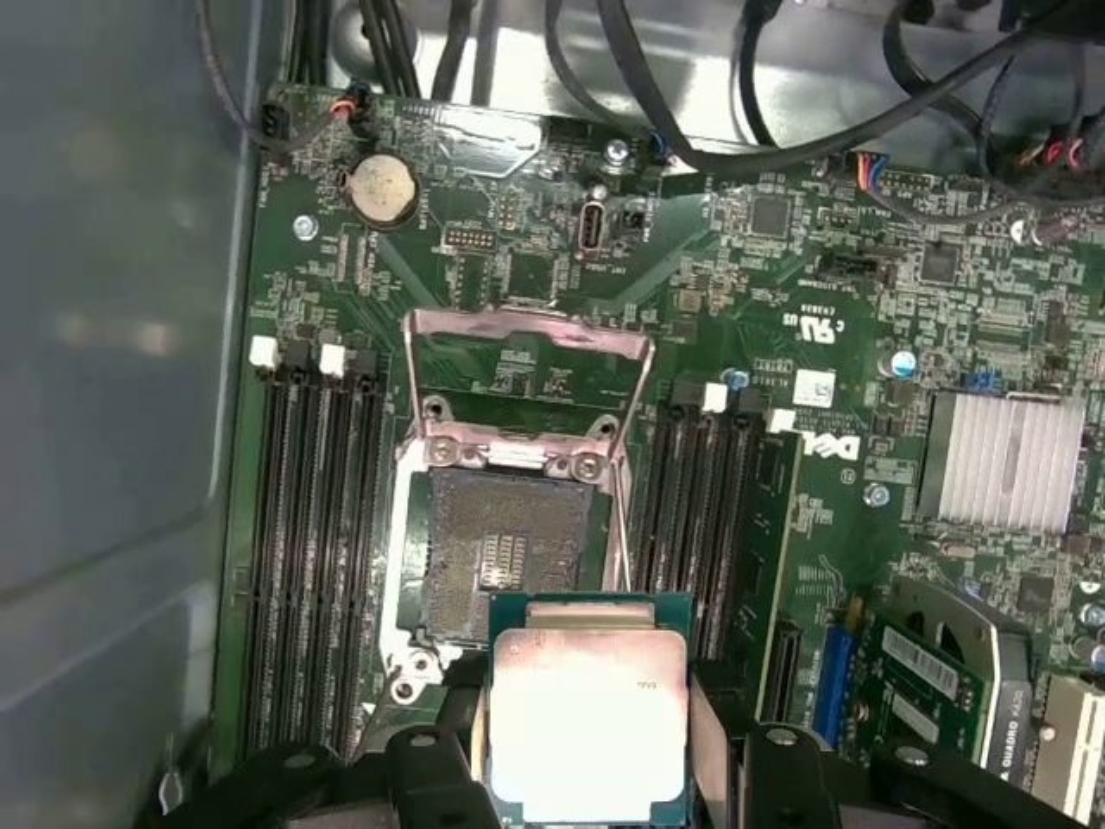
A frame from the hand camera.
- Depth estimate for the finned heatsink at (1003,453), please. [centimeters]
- 22.0 cm
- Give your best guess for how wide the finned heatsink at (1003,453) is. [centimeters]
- 4.8 cm
